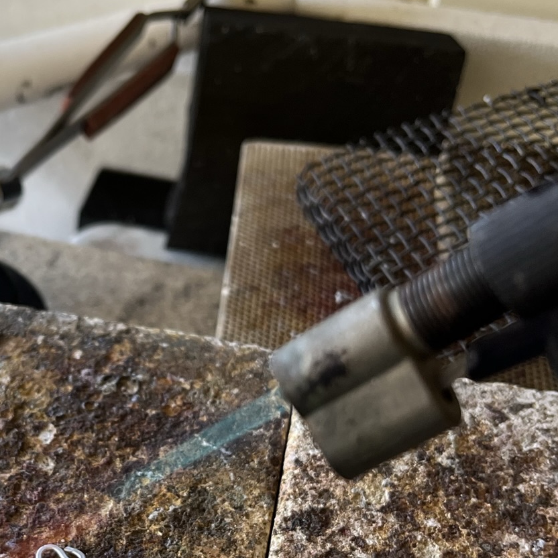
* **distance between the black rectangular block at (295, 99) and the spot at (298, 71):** 0.01 m
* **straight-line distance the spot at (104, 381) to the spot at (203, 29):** 0.16 m
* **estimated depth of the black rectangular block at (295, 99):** 0.46 m
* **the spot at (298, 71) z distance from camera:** 0.45 m
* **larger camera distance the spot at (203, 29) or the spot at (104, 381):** the spot at (203, 29)
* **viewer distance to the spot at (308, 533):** 0.31 m
